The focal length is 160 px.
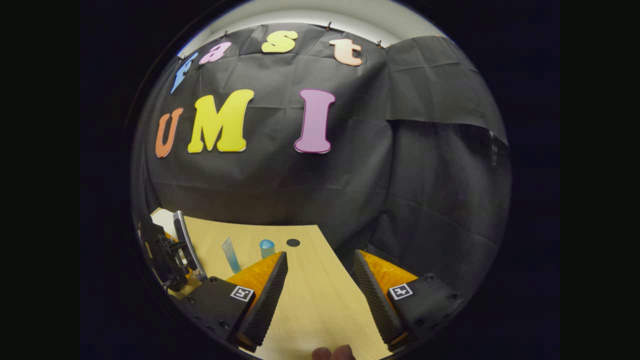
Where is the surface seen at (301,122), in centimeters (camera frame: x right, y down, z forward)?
(-6.6, -37.2, 67.5)

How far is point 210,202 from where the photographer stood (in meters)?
0.722

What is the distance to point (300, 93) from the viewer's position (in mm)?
628

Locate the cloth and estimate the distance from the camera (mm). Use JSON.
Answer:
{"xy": [350, 165], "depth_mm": 844}

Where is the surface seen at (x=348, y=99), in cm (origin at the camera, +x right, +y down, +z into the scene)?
(16.4, -55.8, 70.3)

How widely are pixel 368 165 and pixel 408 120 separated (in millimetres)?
409

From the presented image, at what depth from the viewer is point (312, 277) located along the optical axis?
0.476 metres

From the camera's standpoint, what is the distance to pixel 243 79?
1.792ft

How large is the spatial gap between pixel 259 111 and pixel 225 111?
172 mm

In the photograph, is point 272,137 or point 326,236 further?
point 326,236

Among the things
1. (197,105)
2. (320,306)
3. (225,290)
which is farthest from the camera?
(197,105)

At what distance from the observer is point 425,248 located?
721 mm

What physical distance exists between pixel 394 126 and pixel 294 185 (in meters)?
0.735

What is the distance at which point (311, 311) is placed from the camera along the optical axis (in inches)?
12.97

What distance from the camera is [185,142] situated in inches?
23.48

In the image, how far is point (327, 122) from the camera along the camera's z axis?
0.710m

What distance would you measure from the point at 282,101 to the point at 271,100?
52mm

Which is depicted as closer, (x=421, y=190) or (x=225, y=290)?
(x=225, y=290)
